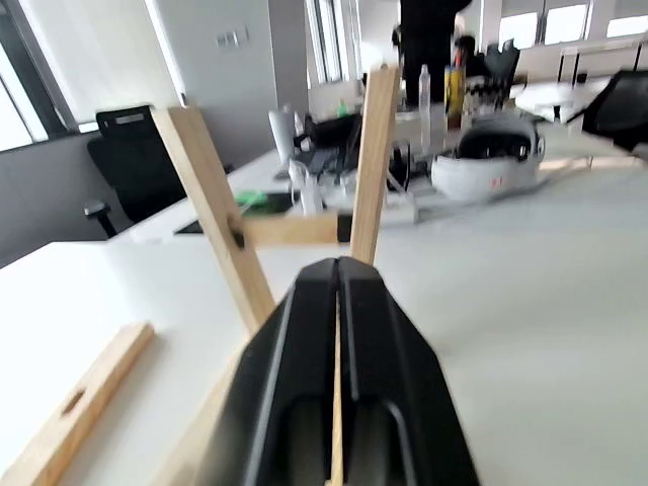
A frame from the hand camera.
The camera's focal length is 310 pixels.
> At which pixel can you see any upright legs, and how far away, in millimetres? If it isn't there, say n/a.
<214, 208>, 264 mm
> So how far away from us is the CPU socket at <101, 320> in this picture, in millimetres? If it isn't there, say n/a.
n/a
> Need to know the nearer one: the spot at pixel <159, 355> or the spot at pixel <152, 422>.
spot at pixel <152, 422>
